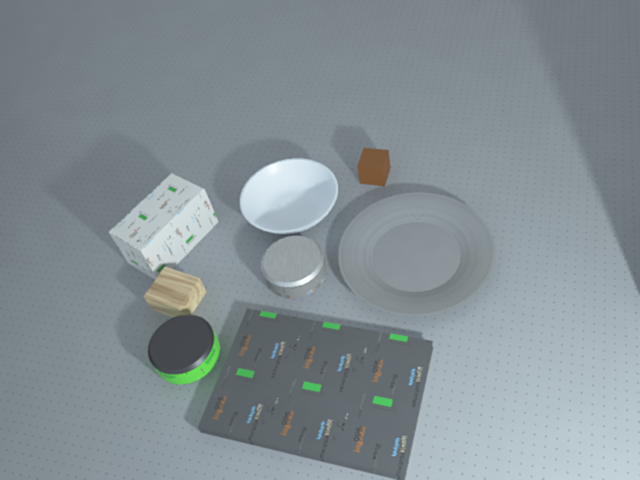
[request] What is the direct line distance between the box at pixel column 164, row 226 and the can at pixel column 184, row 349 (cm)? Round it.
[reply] 18
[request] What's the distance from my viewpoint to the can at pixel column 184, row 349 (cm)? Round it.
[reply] 81
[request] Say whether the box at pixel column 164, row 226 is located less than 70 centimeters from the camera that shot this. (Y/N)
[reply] N
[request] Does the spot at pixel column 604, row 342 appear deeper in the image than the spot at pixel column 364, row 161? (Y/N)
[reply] N
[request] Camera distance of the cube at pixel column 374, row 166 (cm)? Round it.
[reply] 96
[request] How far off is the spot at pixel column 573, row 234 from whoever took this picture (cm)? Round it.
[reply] 87
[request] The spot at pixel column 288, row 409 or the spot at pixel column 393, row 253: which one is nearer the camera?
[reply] spot at pixel column 288, row 409
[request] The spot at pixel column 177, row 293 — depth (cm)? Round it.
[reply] 87
